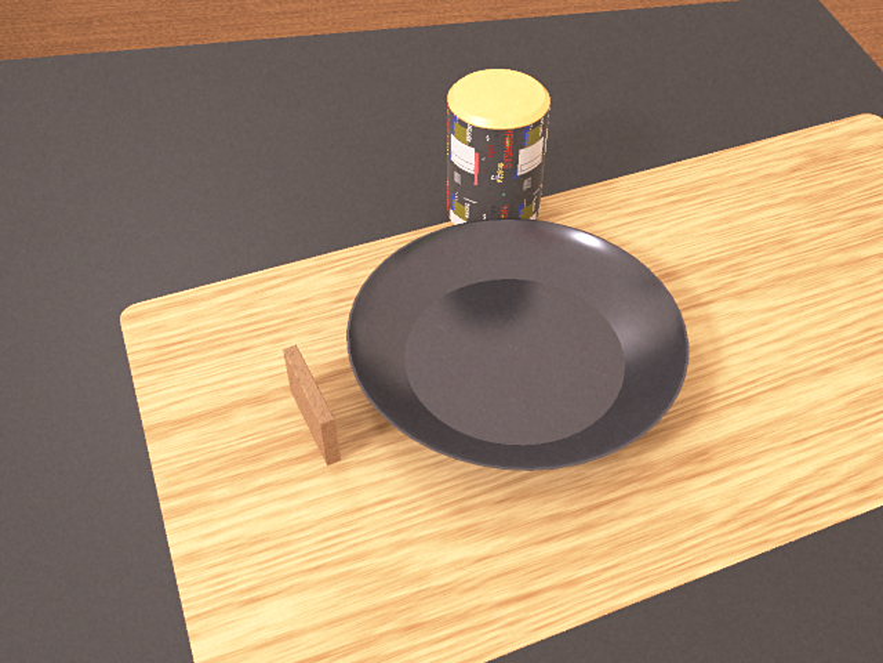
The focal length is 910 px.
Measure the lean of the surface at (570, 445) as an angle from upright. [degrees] 58°
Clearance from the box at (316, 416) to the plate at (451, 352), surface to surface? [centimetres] 2.6 centimetres
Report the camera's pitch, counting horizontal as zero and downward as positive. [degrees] 47°
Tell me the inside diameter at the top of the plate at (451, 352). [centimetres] 22.2 centimetres
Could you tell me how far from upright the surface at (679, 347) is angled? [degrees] 44°
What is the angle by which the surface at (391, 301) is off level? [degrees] 35°
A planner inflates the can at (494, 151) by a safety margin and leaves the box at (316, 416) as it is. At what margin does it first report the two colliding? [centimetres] 18.9 centimetres
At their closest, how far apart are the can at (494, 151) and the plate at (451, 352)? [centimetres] 0.7 centimetres
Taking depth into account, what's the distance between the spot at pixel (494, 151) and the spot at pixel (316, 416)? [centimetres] 23.5 centimetres
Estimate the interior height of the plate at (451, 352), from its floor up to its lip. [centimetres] 2.7 centimetres
